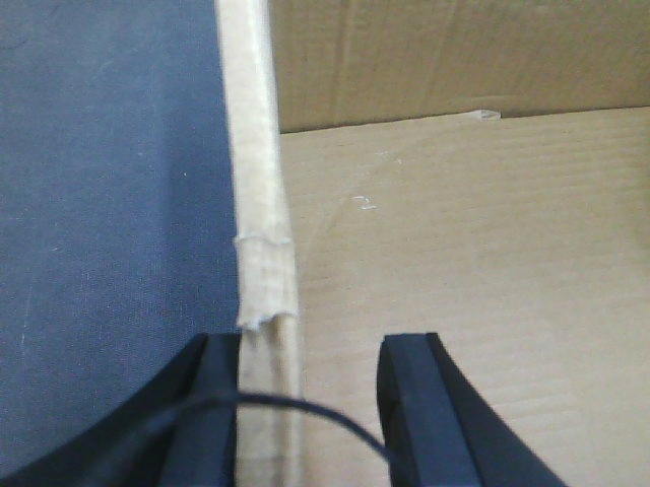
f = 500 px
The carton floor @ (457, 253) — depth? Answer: 0.294 m
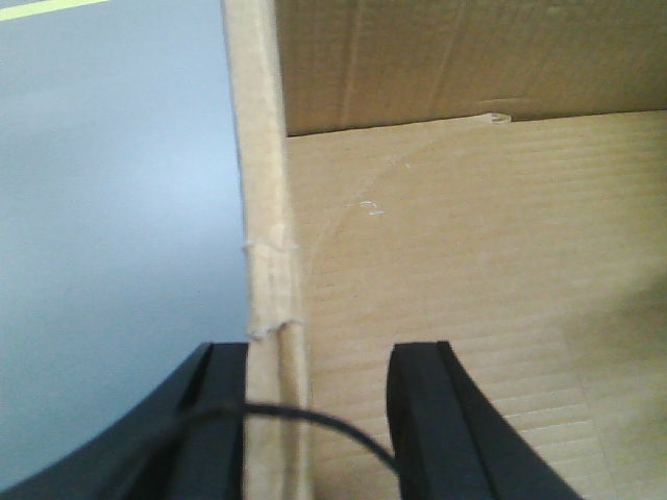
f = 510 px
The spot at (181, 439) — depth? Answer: 0.078 m
